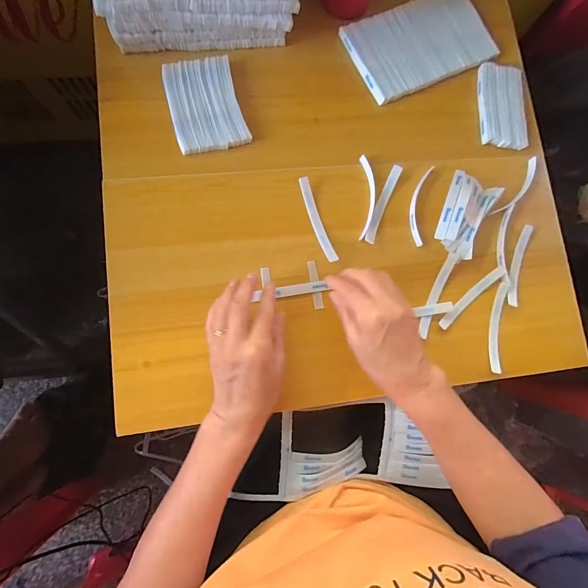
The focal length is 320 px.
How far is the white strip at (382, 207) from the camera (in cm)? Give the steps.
Endpoints: (397, 165), (367, 242)
Actual size ~ 10.8 cm
Size in the image = sqrt((397 - 367)**2 + (242 - 165)**2) = 83 px
Depth = focal length * actual size / size in the image = 320 * 10.8 / 83 = 41.6 cm
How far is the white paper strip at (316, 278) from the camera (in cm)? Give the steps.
Endpoints: (311, 260), (319, 309)
Actual size ~ 6.1 cm
Size in the image = sqrt((319 - 311)**2 + (309 - 260)**2) = 50 px
Depth = focal length * actual size / size in the image = 320 * 6.1 / 50 = 39.0 cm
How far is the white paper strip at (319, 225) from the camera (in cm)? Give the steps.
Endpoints: (300, 177), (333, 262)
Actual size ~ 11.3 cm
Size in the image = sqrt((333 - 300)**2 + (262 - 177)**2) = 91 px
Depth = focal length * actual size / size in the image = 320 * 11.3 / 91 = 39.7 cm
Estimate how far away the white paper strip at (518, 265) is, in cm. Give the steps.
Endpoints: (527, 224), (510, 306)
Actual size ~ 11.1 cm
Size in the image = sqrt((527 - 510)**2 + (306 - 224)**2) = 84 px
Depth = focal length * actual size / size in the image = 320 * 11.1 / 84 = 42.3 cm
